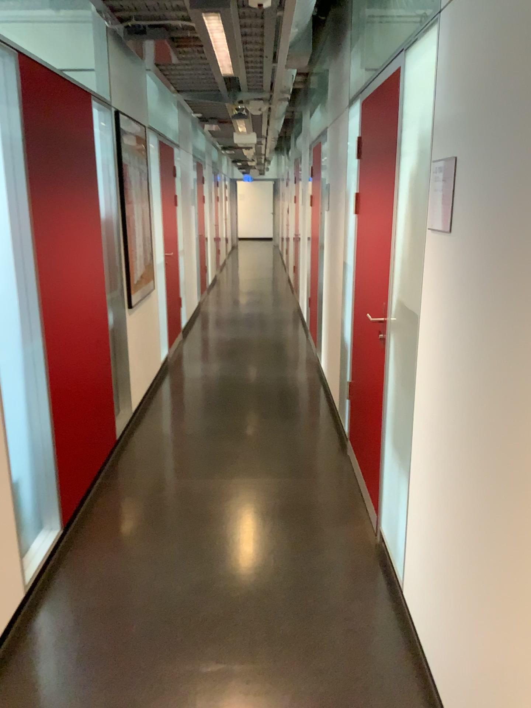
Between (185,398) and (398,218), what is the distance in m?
2.89

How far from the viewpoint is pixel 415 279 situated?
2.22m

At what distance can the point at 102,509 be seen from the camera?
10.3 feet

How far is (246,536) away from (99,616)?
0.80m

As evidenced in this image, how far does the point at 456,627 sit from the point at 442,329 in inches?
33.7

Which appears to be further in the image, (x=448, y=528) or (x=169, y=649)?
(x=169, y=649)

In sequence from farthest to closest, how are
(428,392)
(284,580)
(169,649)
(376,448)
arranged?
(376,448)
(284,580)
(169,649)
(428,392)

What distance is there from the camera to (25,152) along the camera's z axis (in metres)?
2.47

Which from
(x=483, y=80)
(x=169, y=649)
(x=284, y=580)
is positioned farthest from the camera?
(x=284, y=580)

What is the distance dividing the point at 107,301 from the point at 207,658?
2194mm

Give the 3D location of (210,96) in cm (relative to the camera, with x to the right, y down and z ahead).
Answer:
(-40, -183, 435)

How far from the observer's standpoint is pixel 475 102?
1.50 m

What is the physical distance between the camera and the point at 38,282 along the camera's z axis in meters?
2.56

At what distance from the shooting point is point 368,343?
325 centimetres

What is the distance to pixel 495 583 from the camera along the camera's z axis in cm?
138

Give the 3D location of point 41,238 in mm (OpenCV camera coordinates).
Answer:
(-978, -475, 2596)

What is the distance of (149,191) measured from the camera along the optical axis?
4855 millimetres

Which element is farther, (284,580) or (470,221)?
(284,580)

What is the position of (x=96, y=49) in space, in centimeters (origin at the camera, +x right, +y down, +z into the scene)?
(-107, -189, 377)

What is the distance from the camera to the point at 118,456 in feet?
12.4

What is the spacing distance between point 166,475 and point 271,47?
2.40m

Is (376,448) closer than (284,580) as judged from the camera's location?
No

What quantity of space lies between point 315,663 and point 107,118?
10.3 feet
